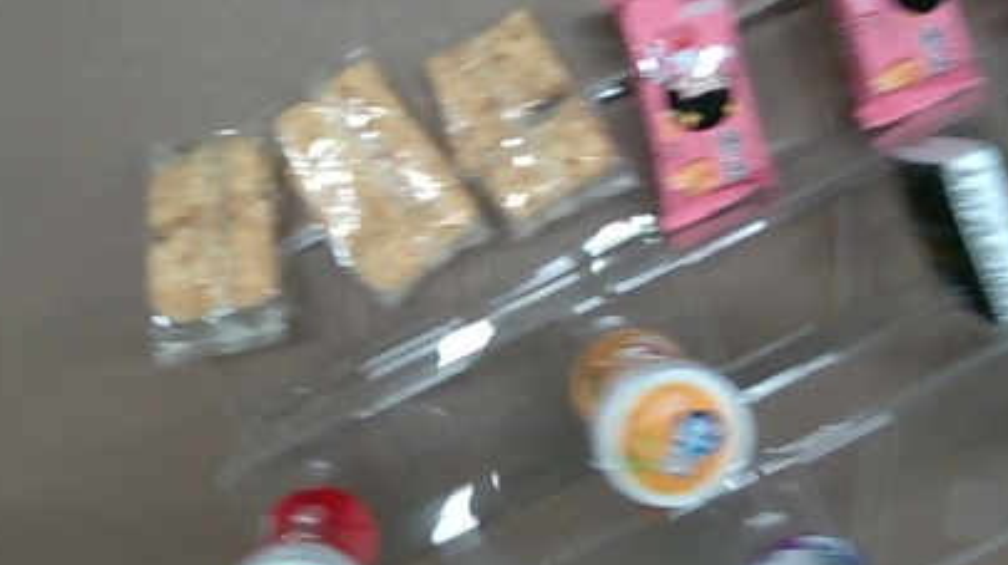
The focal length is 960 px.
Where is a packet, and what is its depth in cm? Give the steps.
Position in the image: (675, 13)
Edge pixels: (641, 100), (747, 74)
Apparent size = √((747 - 641)² + (100 - 74)²) = 109 px
Real size ≈ 5.0 cm
Distance = focal length × real size / apparent size = 960 × 5.0 / 109 = 44.0 cm
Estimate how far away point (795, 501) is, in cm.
53.9
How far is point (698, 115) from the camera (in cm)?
44.6
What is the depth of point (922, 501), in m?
0.54
